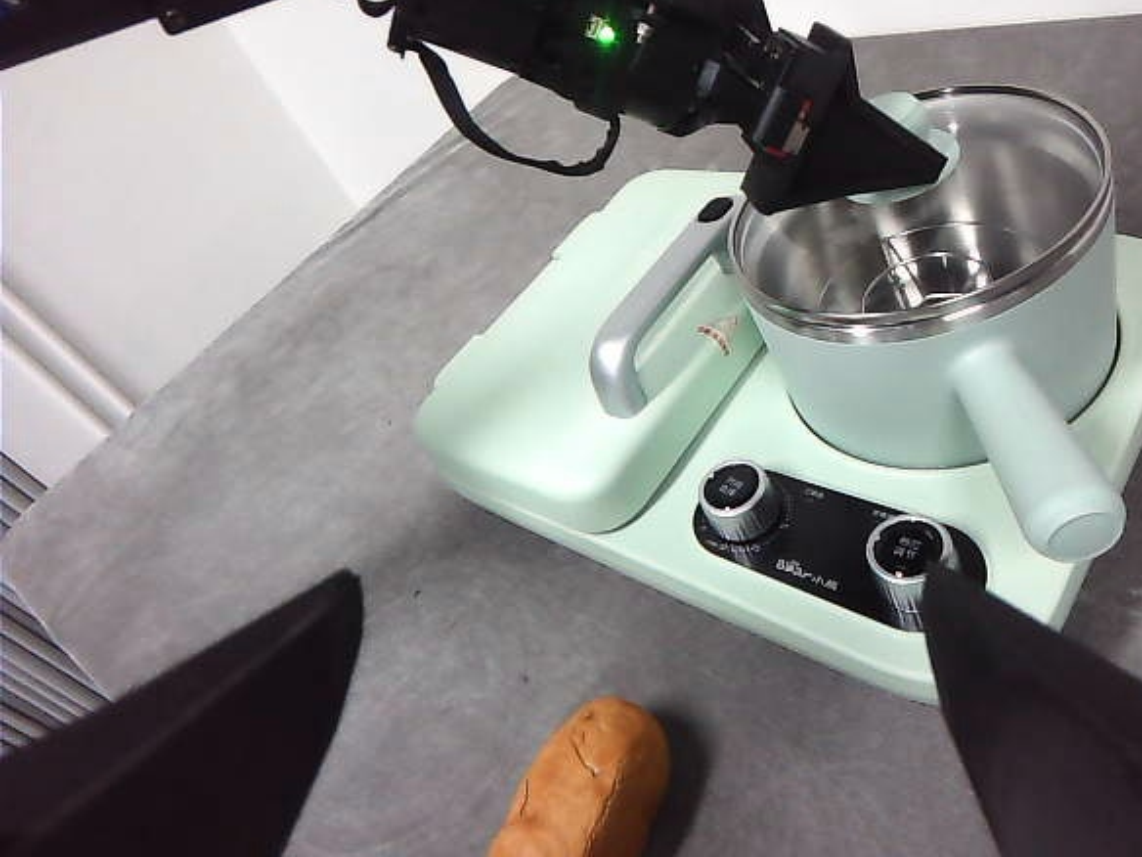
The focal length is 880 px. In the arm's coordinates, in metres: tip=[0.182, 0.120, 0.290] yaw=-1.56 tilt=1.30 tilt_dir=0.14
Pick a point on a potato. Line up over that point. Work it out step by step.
Potato: at (589, 779)
Going straight down, the gripper lands: below the image
Gap right in the image ≈ -0.120 m
Gap up in the image ≈ 0.101 m
Image right, in the arm's axes = (cos(yaw), sin(yaw)) = (cos(-1.56), sin(-1.56)) = (0.011, -1.000)
Image up, in the arm's axes = (-sin(yaw), cos(yaw)) = (1.000, 0.011)
Move = gap right × image right + gap up × image up = -0.120 × (0.011, -1.000) + 0.101 × (1.000, 0.011) = (0.100, 0.121) m
New position = tip + move = (0.182, 0.120) + (0.100, 0.121) = (0.282, 0.241) m
Distance to move = √(0.100² + 0.121²) = 0.157 m
Lined up before moving (within 0.02 m)? 0.157 ≥ 0.02, so no
